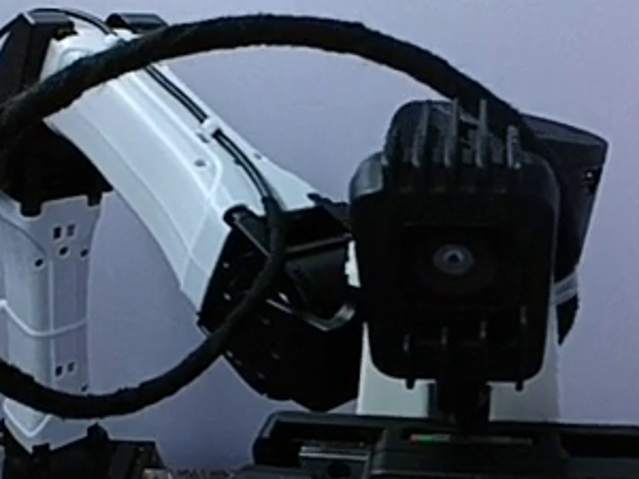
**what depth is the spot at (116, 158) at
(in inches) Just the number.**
13.9

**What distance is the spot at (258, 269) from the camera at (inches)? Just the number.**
11.2

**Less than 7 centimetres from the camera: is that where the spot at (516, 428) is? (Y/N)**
N.

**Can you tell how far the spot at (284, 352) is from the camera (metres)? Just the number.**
0.276

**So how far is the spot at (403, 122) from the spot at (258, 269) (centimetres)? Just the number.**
15.6

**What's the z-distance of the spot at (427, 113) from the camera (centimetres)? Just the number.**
13.6

